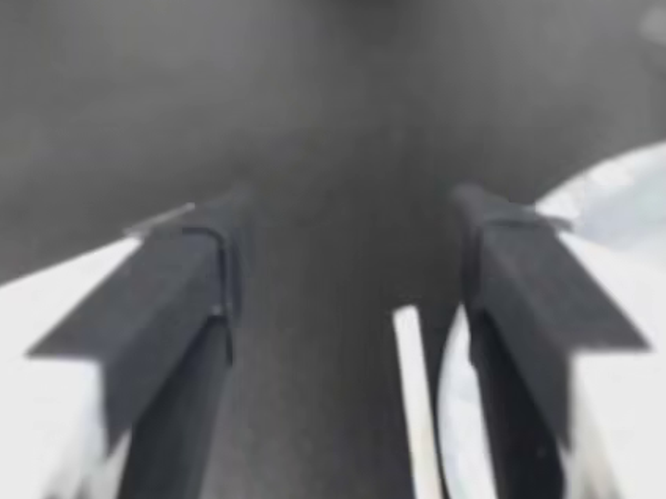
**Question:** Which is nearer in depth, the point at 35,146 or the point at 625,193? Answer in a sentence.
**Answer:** The closer one is the point at 625,193.

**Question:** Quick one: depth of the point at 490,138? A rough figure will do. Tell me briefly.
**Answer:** Somewhere near 474mm.

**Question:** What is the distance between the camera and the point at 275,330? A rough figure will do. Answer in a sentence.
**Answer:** I'd estimate 435mm.

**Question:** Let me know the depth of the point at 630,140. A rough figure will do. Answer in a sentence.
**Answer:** It's about 461mm away.

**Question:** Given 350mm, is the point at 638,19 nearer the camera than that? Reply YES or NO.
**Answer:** NO

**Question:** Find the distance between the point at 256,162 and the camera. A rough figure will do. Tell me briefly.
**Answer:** Roughly 488mm.

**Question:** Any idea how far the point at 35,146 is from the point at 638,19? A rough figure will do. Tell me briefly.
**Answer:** About 314mm.

